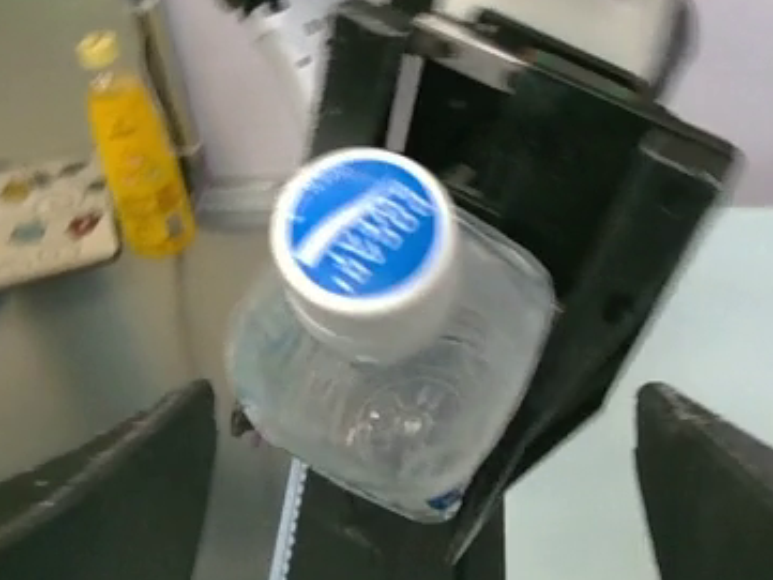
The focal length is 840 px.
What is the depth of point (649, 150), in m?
0.202
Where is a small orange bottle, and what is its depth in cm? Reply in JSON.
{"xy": [138, 159], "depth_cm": 77.0}
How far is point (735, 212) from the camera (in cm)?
85.3
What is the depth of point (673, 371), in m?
0.705
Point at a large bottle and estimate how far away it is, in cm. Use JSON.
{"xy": [386, 341], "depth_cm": 14.3}
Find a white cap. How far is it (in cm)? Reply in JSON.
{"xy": [362, 223], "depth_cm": 13.3}
